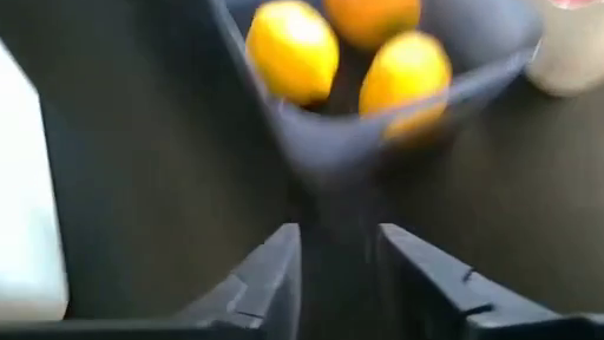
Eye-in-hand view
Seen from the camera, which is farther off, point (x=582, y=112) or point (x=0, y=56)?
Point (x=582, y=112)

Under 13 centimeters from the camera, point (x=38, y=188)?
No

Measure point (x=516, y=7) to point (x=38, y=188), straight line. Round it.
Approximately 27 centimeters

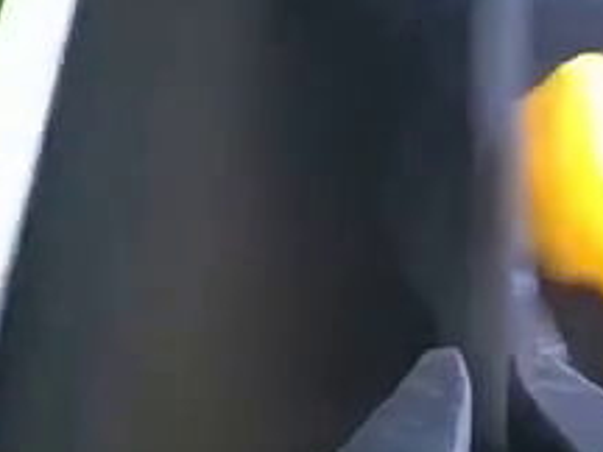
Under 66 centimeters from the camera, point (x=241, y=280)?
Yes

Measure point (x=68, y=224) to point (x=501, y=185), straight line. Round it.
Approximately 13 centimeters

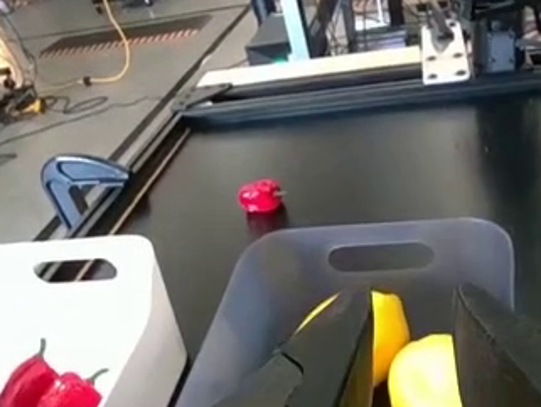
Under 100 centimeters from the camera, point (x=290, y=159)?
Yes

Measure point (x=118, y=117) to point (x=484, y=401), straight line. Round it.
Approximately 336 centimeters

